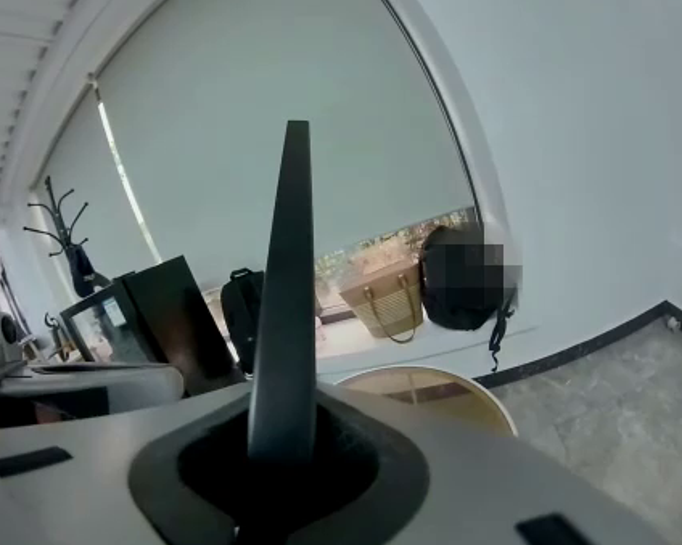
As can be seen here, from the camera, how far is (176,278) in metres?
0.96

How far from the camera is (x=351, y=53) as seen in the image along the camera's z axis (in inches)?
33.49

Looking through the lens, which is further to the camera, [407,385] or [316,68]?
[316,68]

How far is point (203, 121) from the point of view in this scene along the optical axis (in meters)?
1.00

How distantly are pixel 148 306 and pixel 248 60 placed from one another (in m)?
1.25

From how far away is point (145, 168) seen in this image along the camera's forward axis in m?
1.11

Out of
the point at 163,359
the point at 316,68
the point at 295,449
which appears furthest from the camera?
the point at 316,68

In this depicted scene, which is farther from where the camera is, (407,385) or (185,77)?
(185,77)

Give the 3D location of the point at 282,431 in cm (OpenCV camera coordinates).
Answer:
(-1.5, 4.5, 6.1)

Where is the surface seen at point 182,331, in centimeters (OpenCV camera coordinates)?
(-68.7, 27.9, 91.9)

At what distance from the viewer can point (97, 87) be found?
3.032 feet

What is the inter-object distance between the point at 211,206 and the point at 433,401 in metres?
1.31

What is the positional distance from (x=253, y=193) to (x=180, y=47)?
3.319ft

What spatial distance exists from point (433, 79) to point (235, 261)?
1.30 meters

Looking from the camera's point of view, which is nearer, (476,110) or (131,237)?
(476,110)

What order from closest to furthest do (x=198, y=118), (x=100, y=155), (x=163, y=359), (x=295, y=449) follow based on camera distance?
(x=295, y=449) → (x=163, y=359) → (x=198, y=118) → (x=100, y=155)

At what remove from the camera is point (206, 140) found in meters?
1.03

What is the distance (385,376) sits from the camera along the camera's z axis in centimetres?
81.2

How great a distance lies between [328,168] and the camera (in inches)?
40.82

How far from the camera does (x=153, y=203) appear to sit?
3.908 ft

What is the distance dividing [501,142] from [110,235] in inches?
93.36

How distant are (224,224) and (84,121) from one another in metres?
1.62

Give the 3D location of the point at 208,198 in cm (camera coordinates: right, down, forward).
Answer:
(-70.5, -40.1, 114.3)
